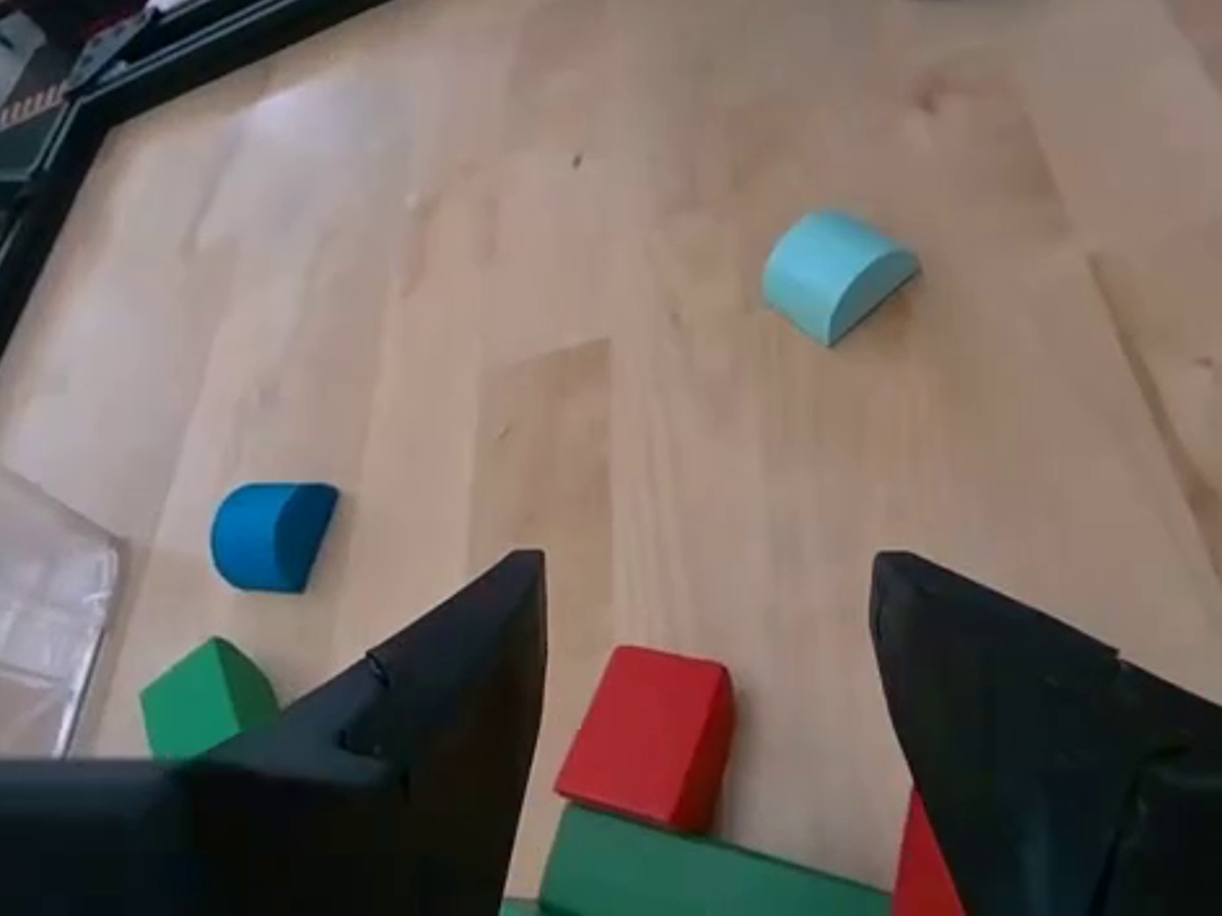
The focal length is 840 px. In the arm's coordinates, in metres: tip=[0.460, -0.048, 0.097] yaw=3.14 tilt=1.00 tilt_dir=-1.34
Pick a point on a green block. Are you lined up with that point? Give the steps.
Green block: pixel (211, 696)
Spot straight below the gripper: (834, 783)
Error right in the image ≈ -0.169 m
Error up in the image ≈ 0.035 m
Image right, in the arm's axes = (cos(yaw), sin(yaw)) = (cos(3.14), sin(3.14)) = (-1.000, 0.002)
Image up, in the arm's axes = (-sin(yaw), cos(yaw)) = (-0.002, -1.000)
Move = error right * image right + error up * image up = -0.169 * (-1.000, 0.002) + 0.035 * (-0.002, -1.000) = (0.169, -0.035) m
Target = tip + move = (0.460, -0.048) + (0.169, -0.035) = (0.629, -0.083) m
Length of the move = sqrt(0.169^2 + (-0.035)^2) = 0.173 m
Lined up (within 0.02 m)? 0.173 >= 0.02, so no
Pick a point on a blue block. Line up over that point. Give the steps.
Blue block: pixel (273, 515)
Spot straight below the gripper: (834, 783)
Error right in the image ≈ -0.162 m
Error up in the image ≈ 0.092 m
Image right, in the arm's axes = (cos(yaw), sin(yaw)) = (cos(3.14), sin(3.14)) = (-1.000, 0.002)
Image up, in the arm's axes = (-sin(yaw), cos(yaw)) = (-0.002, -1.000)
Move = error right * image right + error up * image up = -0.162 * (-1.000, 0.002) + 0.092 * (-0.002, -1.000) = (0.162, -0.092) m
Target = tip + move = (0.460, -0.048) + (0.162, -0.092) = (0.622, -0.140) m
Length of the move = sqrt(0.162^2 + (-0.092)^2) = 0.186 m
Lined up before moving (within 0.02 m)? 0.186 >= 0.02, so no
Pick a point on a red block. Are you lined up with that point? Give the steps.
Red block: pixel (642, 769)
Spot straight below the gripper: (834, 783)
Error right in the image ≈ -0.037 m
Error up in the image ≈ 0.001 m
Image right, in the arm's axes = (cos(yaw), sin(yaw)) = (cos(3.14), sin(3.14)) = (-1.000, 0.002)
Image up, in the arm's axes = (-sin(yaw), cos(yaw)) = (-0.002, -1.000)
Move = error right * image right + error up * image up = -0.037 * (-1.000, 0.002) + 0.001 * (-0.002, -1.000) = (0.037, -0.001) m
Target = tip + move = (0.460, -0.048) + (0.037, -0.001) = (0.497, -0.049) m
Length of the move = sqrt(0.037^2 + (-0.001)^2) = 0.037 m
Lined up (within 0.02 m)? 0.037 >= 0.02, so no
